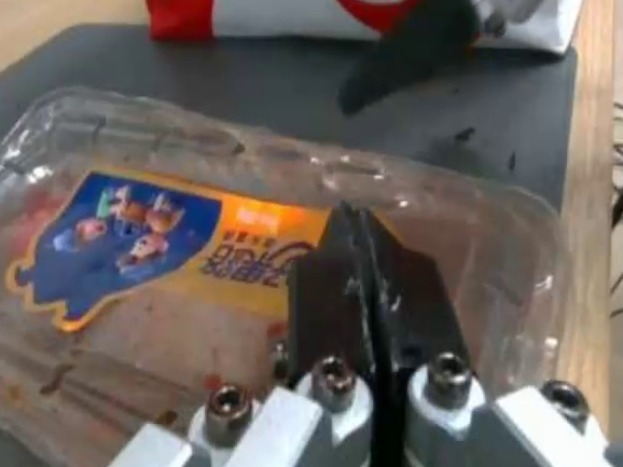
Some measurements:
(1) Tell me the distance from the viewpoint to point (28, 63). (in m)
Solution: The depth is 0.394 metres.
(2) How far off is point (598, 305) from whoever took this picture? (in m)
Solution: I'd say 0.170 metres.
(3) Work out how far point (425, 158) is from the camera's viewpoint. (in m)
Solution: 0.234 metres or so.
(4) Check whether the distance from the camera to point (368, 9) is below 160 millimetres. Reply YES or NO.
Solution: NO
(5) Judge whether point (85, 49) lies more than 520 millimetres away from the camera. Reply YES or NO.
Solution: NO
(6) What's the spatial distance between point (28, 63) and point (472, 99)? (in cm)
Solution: Roughly 32.6 centimetres in a straight line.
